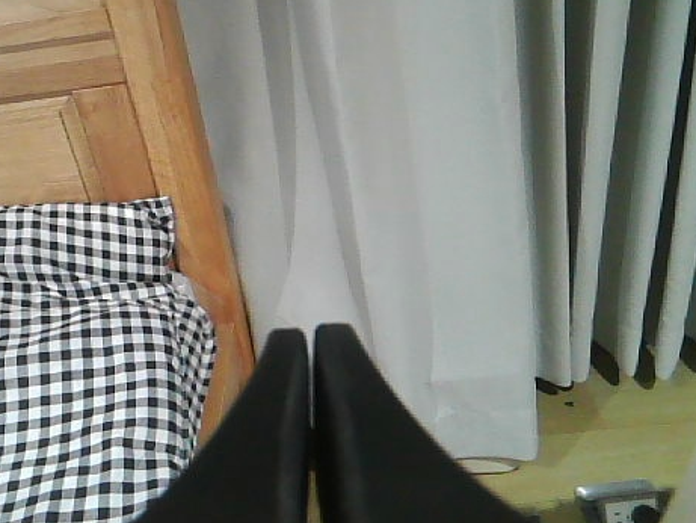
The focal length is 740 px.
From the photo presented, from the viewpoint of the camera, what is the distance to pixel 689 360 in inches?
56.09

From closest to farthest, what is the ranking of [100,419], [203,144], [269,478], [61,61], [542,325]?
1. [269,478]
2. [100,419]
3. [61,61]
4. [203,144]
5. [542,325]

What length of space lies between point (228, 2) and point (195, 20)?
0.047 metres

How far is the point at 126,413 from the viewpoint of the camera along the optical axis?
70.5cm

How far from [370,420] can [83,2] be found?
2.591 feet

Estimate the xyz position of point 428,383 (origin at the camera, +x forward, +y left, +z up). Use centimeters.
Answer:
(111.8, -11.5, -17.4)

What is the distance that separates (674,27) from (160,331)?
2.529 feet

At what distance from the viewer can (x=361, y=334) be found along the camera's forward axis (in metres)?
1.062

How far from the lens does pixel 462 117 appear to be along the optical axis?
3.133ft

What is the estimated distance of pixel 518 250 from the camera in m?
1.040

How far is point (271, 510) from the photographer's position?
7.2 cm

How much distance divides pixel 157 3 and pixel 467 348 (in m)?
0.640

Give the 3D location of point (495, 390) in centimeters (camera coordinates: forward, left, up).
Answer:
(114.2, -21.5, -18.7)

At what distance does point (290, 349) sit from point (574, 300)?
1.209 meters

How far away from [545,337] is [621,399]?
0.645 ft

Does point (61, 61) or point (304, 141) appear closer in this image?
point (61, 61)

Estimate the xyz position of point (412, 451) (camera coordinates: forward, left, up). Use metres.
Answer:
(0.084, -0.007, -0.020)

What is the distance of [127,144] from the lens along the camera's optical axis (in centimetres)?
86.0

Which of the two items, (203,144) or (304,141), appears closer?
(203,144)

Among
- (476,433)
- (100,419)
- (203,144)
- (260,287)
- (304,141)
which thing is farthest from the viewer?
(476,433)

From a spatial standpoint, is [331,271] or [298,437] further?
[331,271]

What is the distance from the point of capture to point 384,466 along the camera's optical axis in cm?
8.0

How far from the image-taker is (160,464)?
26.63 inches
